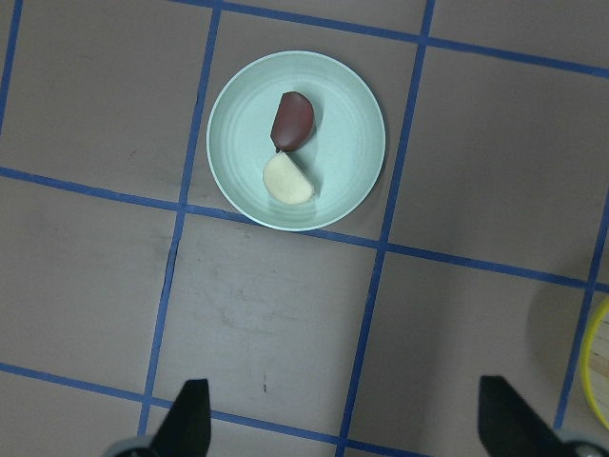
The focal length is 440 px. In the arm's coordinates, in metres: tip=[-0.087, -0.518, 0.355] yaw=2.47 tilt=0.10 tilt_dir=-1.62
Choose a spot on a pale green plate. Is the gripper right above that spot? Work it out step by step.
Pale green plate: at (341, 156)
Where the gripper would land: (335, 269)
Gap right in the picture ~ 0.009 m
Gap up in the picture ~ 0.132 m
Picture right, in the arm's axes = (cos(yaw), sin(yaw)) = (cos(2.47), sin(2.47)) = (-0.783, 0.622)
Picture up, in the arm's axes = (-sin(yaw), cos(yaw)) = (-0.622, -0.783)
Move = gap right * picture right + gap up * picture up = 0.009 * (-0.783, 0.622) + 0.132 * (-0.622, -0.783) = (-0.089, -0.098) m
Target = tip + move = (-0.087, -0.518) + (-0.089, -0.098) = (-0.176, -0.616) m
Length of the move = sqrt((-0.089)**2 + (-0.098)**2) = 0.132 m
Lined up (within 0.02 m)? 0.132 >= 0.02, so no
